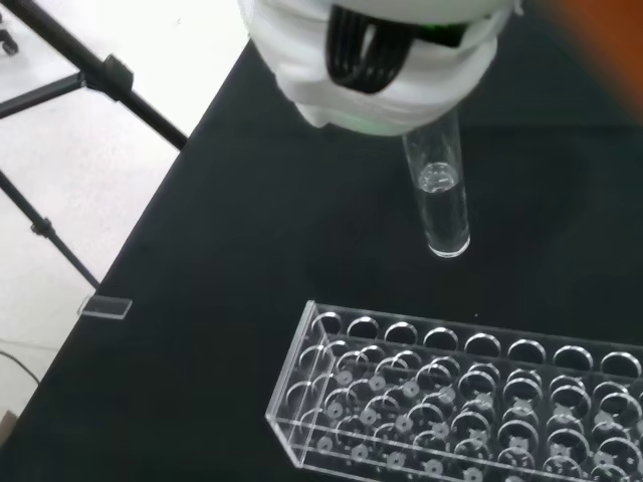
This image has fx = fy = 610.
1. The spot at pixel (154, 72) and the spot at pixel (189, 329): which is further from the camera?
The spot at pixel (154, 72) is deeper.
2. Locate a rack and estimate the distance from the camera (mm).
(462, 407), 424mm
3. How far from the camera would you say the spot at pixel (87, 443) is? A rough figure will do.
Somewhere near 482mm.
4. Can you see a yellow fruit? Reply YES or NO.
NO.
